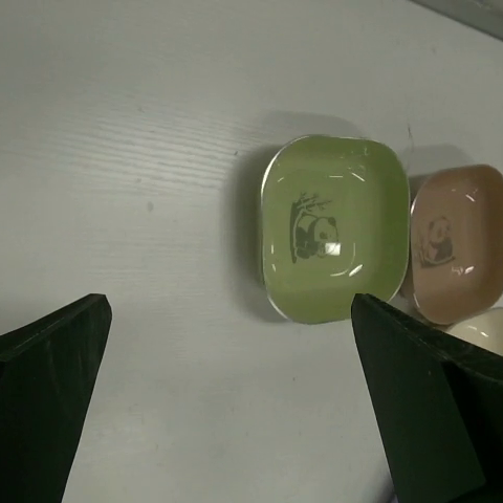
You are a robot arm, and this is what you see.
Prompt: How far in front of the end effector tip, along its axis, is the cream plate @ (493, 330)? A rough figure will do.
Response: 13 cm

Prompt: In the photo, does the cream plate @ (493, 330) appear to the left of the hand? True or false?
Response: false

